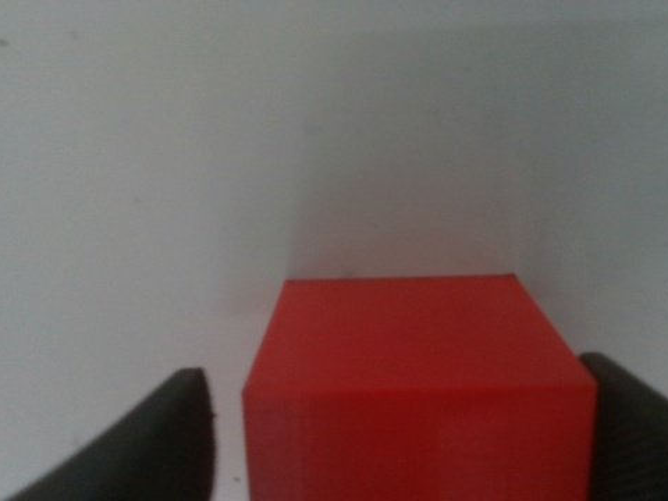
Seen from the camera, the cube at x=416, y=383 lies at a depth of 0.093 m.
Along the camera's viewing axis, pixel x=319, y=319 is 0.118 m out.
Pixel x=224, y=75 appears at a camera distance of 0.133 m.
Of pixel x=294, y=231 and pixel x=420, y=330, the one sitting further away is pixel x=294, y=231.
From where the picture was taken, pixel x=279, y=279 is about 0.141 m away.
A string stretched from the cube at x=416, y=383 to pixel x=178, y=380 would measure 0.044 m.
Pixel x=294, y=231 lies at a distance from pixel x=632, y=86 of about 0.078 m.
